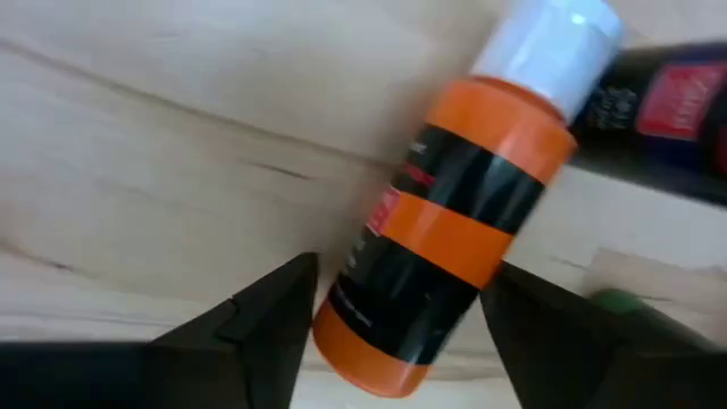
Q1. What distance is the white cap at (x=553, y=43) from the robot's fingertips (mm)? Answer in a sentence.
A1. The straight-line distance between the gripper tips and the white cap at (x=553, y=43) is 68 mm.

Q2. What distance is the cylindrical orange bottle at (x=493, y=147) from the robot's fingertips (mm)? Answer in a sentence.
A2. The straight-line distance between the gripper tips and the cylindrical orange bottle at (x=493, y=147) is 48 mm.

